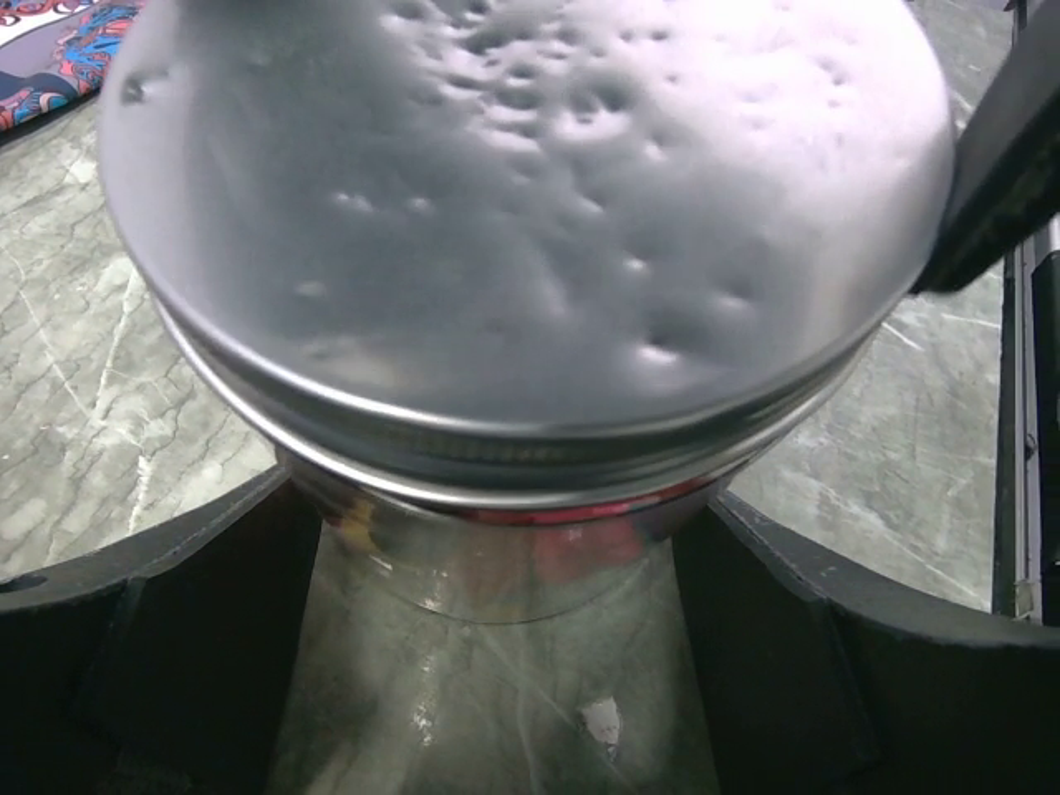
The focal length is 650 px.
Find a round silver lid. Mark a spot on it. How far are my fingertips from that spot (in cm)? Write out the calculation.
Where the fingertips would meet: pixel (501, 478), depth: about 14.9 cm
Round silver lid: pixel (517, 219), depth: about 5.2 cm
Forward = object depth - fingertip depth = 5.2 - 14.9 = -9.7 cm
Right of the fingertips: about 0.5 cm
Down from the fingertips: about -3.2 cm
Total distance = sqrt(forward^2 + right^2 + down^2) = sqrt((-9.7)^2 + 0.5^2 + (-3.2)^2) = 10.2 cm
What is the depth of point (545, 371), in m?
0.05
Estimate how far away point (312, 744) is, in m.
0.12
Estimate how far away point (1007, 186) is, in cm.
5.1
